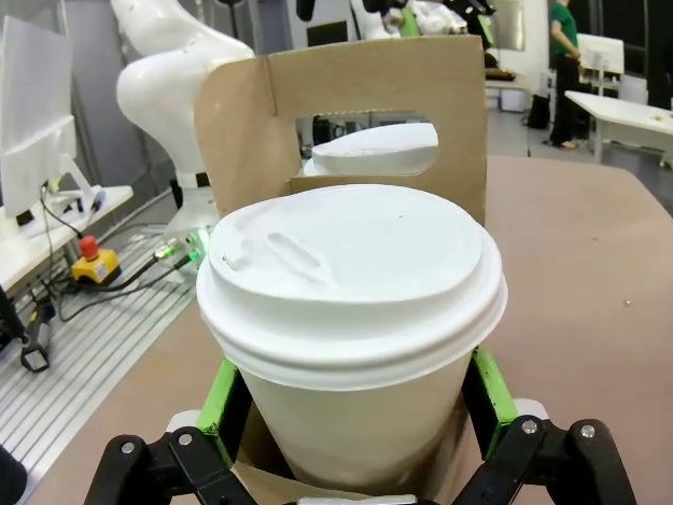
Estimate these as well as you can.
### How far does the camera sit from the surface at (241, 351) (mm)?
The depth is 80 millimeters.

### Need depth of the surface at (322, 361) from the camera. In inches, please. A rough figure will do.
Roughly 3 inches.

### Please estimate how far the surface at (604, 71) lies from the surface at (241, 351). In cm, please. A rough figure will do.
Straight line: 549 centimeters.

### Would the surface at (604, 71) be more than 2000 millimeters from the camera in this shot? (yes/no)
Yes

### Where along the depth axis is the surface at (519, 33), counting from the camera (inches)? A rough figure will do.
About 190 inches from the camera.

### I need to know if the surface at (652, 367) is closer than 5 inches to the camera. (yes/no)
No

